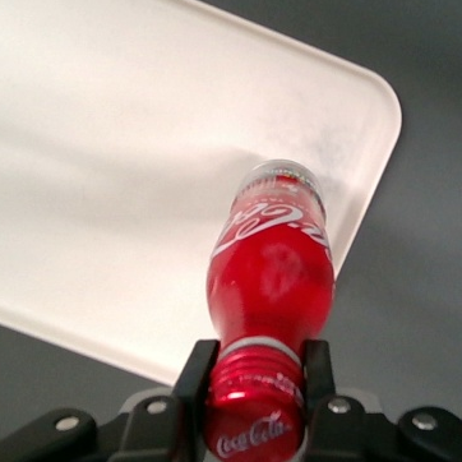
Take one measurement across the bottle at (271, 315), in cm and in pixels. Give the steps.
True span ≈ 3.9 cm
Endpoints: (211, 314), (326, 316)
Apparent span = √((326 - 211)² + (316 - 314)²) = 115 px
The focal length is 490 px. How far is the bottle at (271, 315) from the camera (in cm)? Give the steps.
Distance from the camera = focal length × true span / apparent span = 490 × 3.9 / 115 = 16.6 cm
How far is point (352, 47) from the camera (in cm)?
33.0
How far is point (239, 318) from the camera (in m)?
0.152
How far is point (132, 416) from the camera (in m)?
0.105
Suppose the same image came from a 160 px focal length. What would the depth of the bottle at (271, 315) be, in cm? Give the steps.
Distance from the camera = focal length × true span / apparent span = 160 × 3.9 / 115 = 5.4 cm
